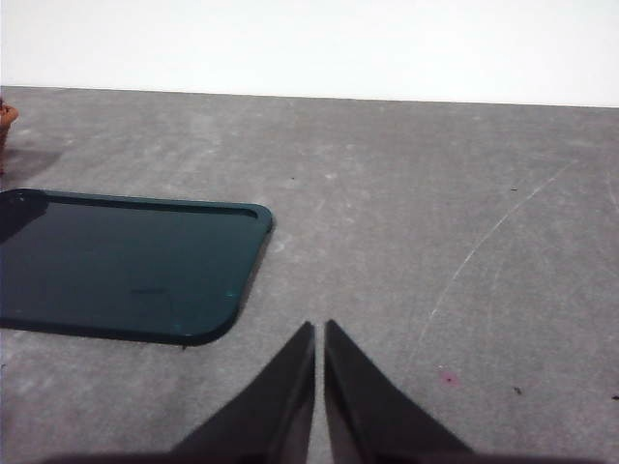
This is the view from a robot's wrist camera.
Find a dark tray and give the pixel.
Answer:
<127, 266>
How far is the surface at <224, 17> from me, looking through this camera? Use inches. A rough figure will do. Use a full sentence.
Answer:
Seen from the camera, the surface at <224, 17> lies at a depth of 25 inches.
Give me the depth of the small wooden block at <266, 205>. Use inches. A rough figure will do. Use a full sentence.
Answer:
The camera can't see the small wooden block from here.
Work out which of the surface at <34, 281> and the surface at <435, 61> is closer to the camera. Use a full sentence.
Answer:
When the surface at <34, 281> and the surface at <435, 61> are compared by distance to the camera, the closer is the surface at <34, 281>.
